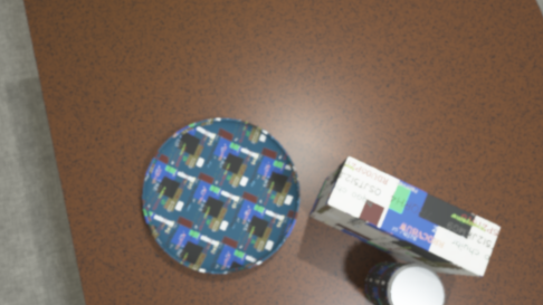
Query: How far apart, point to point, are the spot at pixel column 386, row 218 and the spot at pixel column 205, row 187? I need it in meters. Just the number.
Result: 0.284
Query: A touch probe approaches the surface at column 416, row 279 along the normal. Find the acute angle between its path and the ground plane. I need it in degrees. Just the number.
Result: 90
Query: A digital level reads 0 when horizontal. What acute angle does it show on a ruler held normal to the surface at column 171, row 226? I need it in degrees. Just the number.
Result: 68
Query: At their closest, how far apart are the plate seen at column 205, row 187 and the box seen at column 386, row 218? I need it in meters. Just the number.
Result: 0.020
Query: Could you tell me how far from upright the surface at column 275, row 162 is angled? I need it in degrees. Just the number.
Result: 63
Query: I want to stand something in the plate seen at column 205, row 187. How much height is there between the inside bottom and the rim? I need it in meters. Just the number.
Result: 0.023
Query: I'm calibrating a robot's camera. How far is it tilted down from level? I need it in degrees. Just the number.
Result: 76
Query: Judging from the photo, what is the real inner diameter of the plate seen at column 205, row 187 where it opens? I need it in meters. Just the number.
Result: 0.230
